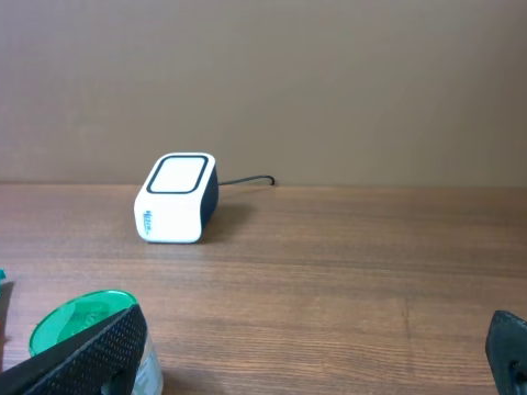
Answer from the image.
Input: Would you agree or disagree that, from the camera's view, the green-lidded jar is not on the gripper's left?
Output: disagree
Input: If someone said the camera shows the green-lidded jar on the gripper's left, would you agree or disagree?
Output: agree
